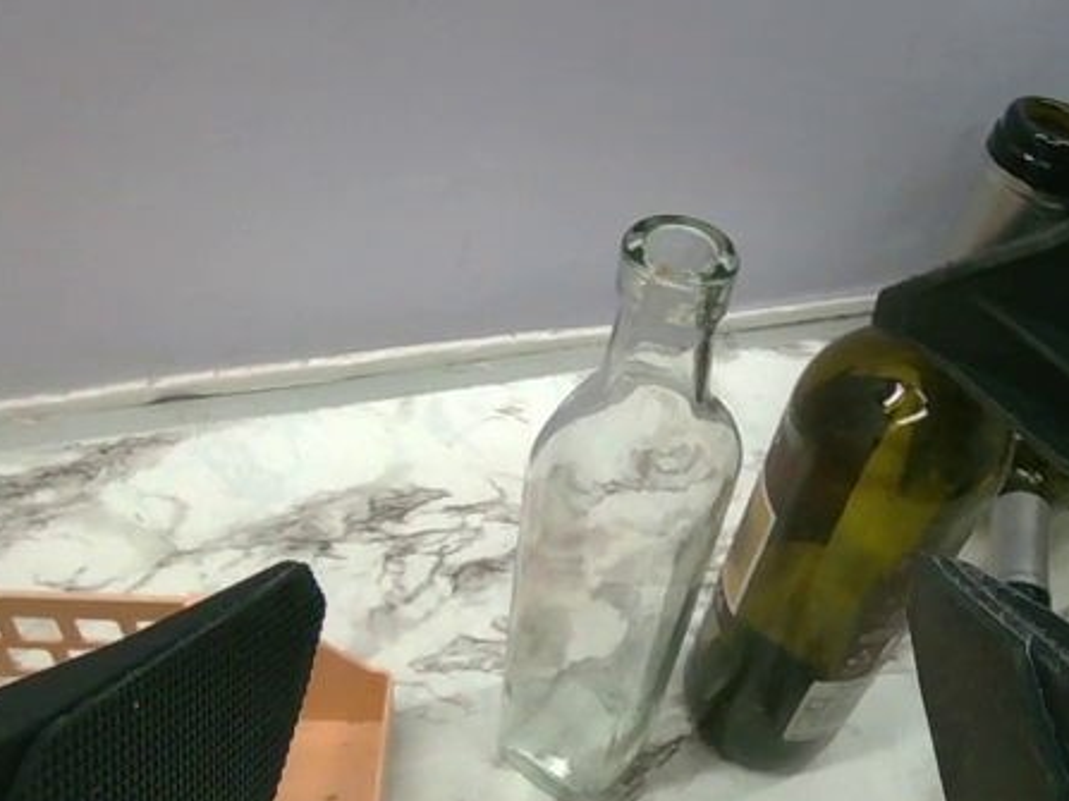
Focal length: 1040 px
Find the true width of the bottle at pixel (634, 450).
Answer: 60 mm.
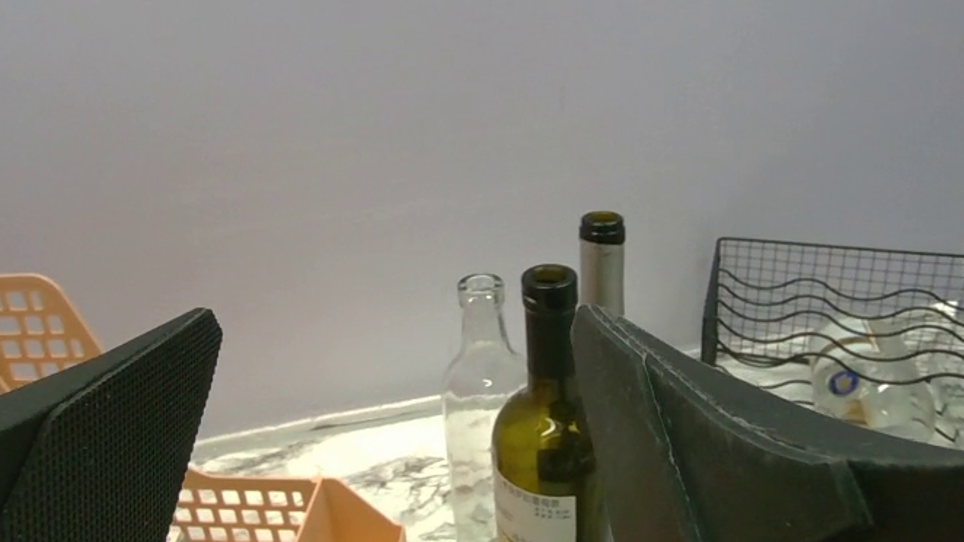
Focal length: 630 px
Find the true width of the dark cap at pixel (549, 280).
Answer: 27 mm.
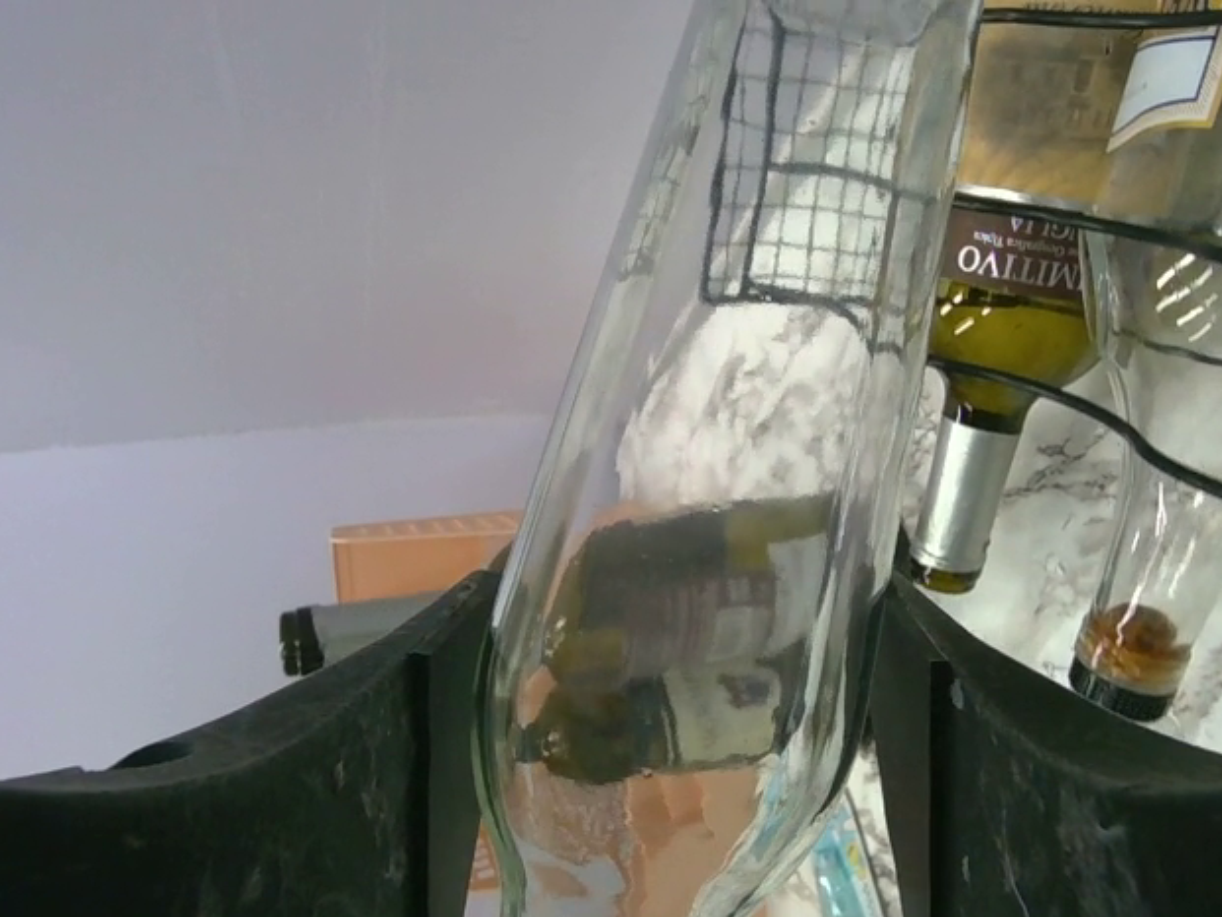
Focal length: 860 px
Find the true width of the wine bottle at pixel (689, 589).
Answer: 21 mm.
